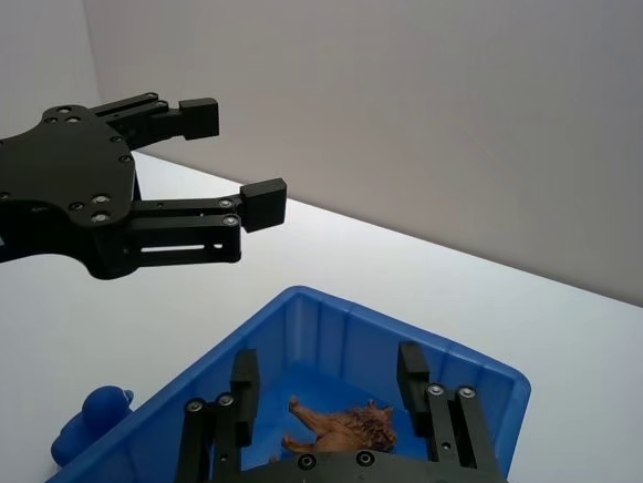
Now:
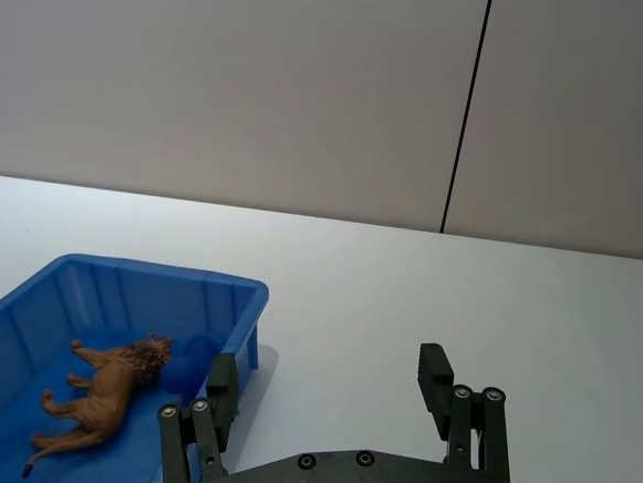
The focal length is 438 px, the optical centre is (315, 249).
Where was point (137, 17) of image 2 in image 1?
[385, 39]
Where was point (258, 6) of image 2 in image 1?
[528, 32]
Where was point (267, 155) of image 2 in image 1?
[494, 198]
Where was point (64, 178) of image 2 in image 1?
hidden
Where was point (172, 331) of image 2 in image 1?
[388, 394]
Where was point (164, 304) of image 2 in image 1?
[389, 364]
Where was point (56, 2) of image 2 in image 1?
[308, 23]
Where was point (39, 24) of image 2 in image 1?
[287, 43]
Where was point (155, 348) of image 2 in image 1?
[380, 420]
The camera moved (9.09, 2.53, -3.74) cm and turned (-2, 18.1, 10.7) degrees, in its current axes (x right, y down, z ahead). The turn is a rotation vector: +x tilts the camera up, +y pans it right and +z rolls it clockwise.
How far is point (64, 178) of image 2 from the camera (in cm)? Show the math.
Match in image 1: hidden, so can't triangulate
Estimated depth ≈ 65.4 cm
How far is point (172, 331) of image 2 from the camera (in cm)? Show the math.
Match in image 1: (388, 394)
Lens distortion: small
Without the rotation = (388, 394) rotated by (2, -18.1, -10.7) degrees = (273, 373)
Parallax in x = 273 - 172 = 101 px
Pixels from centre = 273 - 315 = -42 px
Depth = (focal length * move right - pixels from centre * move ahead) / parallax = (438 * 9.09 - (-42) * (-3.74)) / 101 = (3981.42 - 157.08) / 101 = 3824.34 / 101 = 37.9 cm
